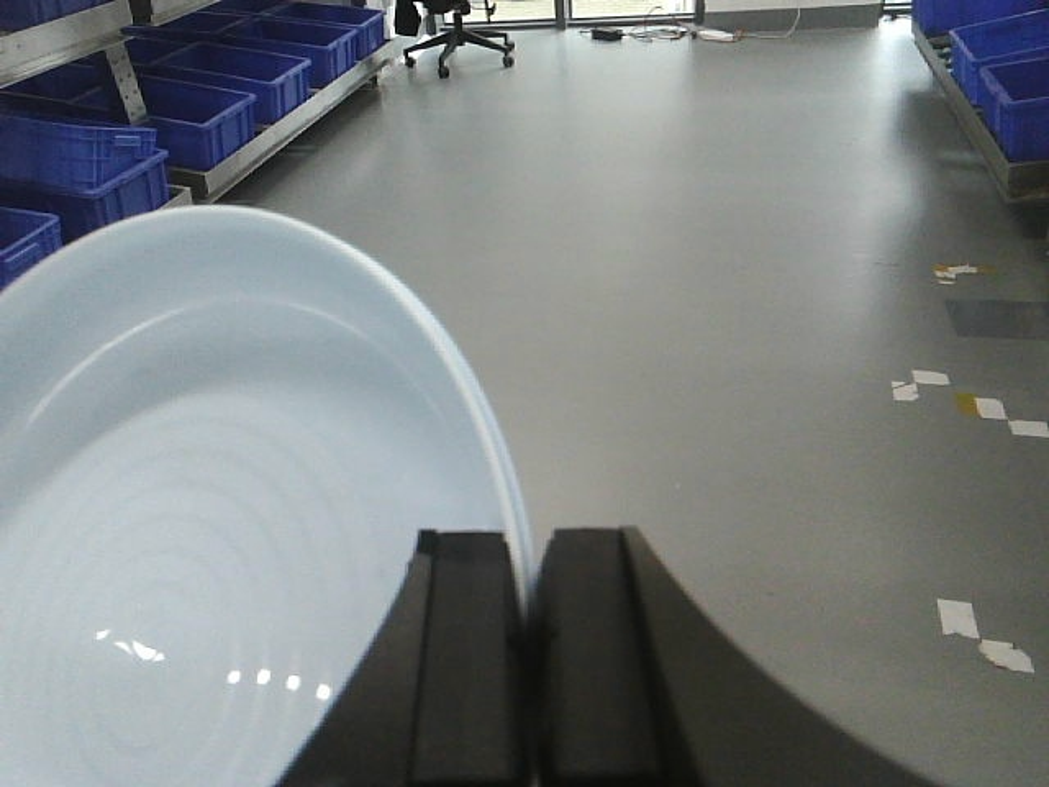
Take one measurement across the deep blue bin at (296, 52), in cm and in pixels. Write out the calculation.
Actual size ≈ 51.2 cm
Opposite edges: (229, 44), (354, 59)
Size in pixels = √((354 - 229)² + (59 - 44)²) = 126 px
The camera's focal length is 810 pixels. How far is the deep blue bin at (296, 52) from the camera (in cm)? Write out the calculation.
Depth = focal length · actual size / size in pixels = 810 · 51.2 / 126 = 329.1 cm
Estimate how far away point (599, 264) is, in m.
2.311
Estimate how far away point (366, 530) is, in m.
0.168
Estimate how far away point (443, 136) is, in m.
3.431
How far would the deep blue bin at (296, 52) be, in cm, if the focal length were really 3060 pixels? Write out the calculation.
Depth = focal length · actual size / size in pixels = 3060 · 51.2 / 126 = 1243.4 cm
